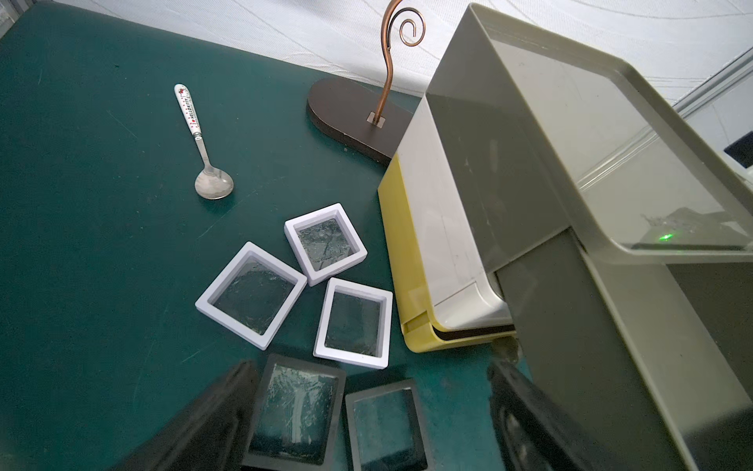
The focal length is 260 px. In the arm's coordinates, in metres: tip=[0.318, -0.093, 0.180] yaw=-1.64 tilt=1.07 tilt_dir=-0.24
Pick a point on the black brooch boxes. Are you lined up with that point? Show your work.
Black brooch boxes: at (296, 408)
Spot straight below the gripper: (316, 396)
Error right in the picture ≈ -0.016 m
Error up in the picture ≈ -0.007 m
Picture right, in the arm's axes = (cos(yaw), sin(yaw)) = (cos(-1.64), sin(-1.64)) = (-0.069, -0.998)
Picture up, in the arm's axes = (-sin(yaw), cos(yaw)) = (0.998, -0.069)
Move = error right · picture right + error up · picture up = -0.016 · (-0.069, -0.998) + (-0.007) · (0.998, -0.069) = (-0.006, 0.016) m
Target = tip + move = (0.318, -0.093) + (-0.006, 0.016) = (0.312, -0.077) m
Distance to move = √((-0.006)² + 0.016²) = 0.017 m
Lined up (within 0.02 m)? 0.017 < 0.02, so yes
